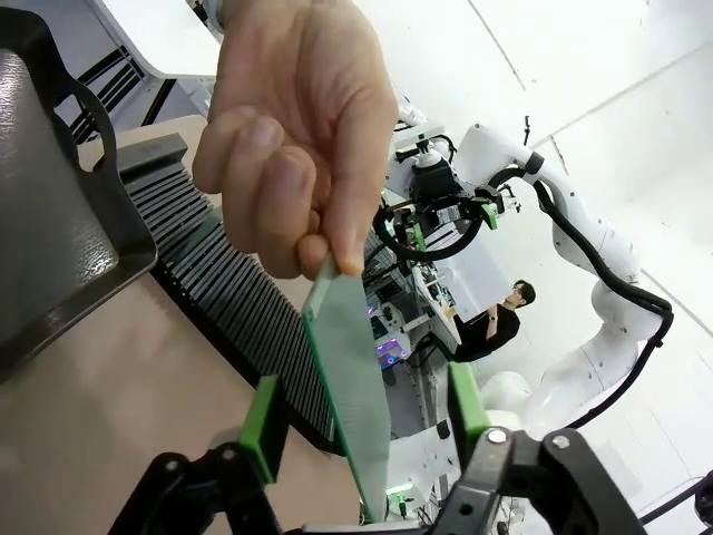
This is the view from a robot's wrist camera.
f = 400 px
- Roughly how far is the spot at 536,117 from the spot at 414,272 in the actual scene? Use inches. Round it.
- About 95in
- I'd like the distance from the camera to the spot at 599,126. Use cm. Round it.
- About 359cm
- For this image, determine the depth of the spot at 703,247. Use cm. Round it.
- About 272cm
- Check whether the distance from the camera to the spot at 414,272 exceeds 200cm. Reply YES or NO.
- YES
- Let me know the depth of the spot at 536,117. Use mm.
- About 3626mm
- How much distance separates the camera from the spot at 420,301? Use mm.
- About 2641mm
